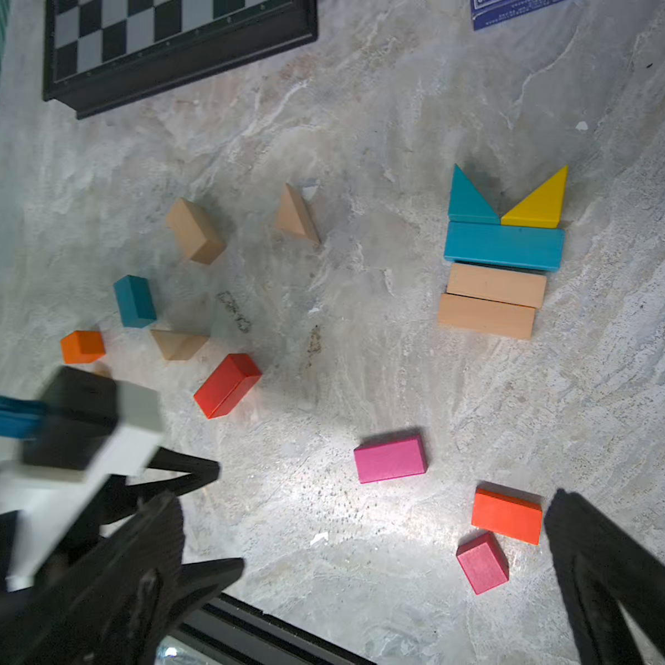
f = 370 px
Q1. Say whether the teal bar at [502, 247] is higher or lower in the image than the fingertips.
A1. The teal bar at [502, 247] is higher in the image.

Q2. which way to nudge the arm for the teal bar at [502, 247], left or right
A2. Going by the photo, right.

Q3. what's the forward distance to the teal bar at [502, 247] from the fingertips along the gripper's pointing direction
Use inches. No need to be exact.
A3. 9 inches in the pointing direction.

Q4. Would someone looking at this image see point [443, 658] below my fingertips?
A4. Yes.

